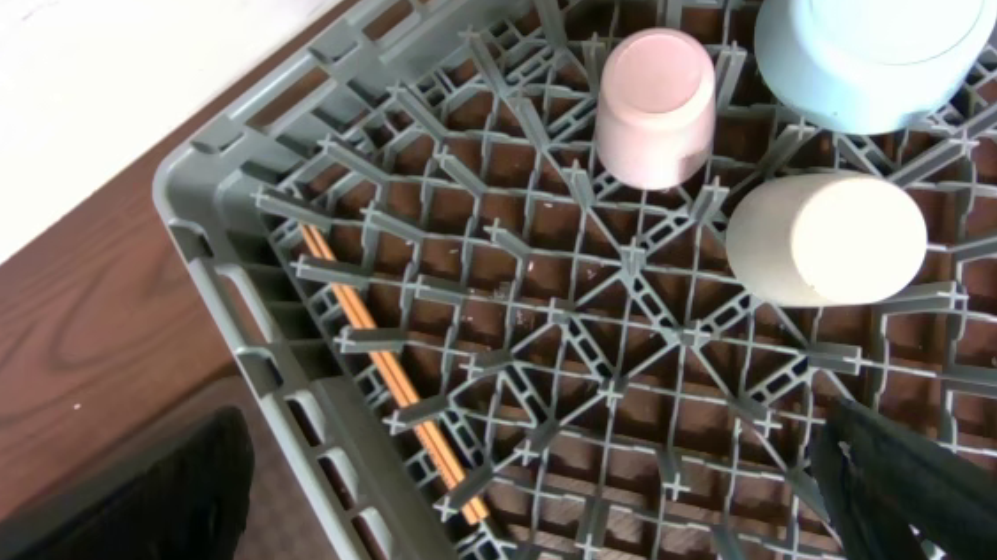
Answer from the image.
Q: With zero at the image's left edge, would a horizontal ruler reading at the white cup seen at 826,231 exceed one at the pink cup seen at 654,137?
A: yes
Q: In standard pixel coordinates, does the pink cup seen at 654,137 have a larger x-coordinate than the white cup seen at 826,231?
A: no
